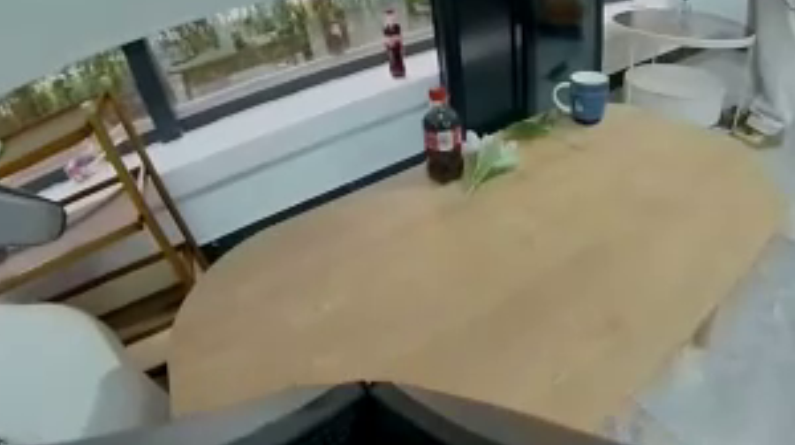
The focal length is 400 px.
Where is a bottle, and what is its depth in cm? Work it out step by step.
Position in the image: (443, 136)
Edge pixels: (443, 88), (443, 181)
Span in the image = 181 - 88 = 93 px
Physical span: about 14.6 cm
Depth = focal length * physical span / span in the image = 400 * 14.6 / 93 = 62.8 cm
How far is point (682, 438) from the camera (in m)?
0.574
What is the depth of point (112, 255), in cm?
101.8
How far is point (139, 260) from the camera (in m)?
1.024
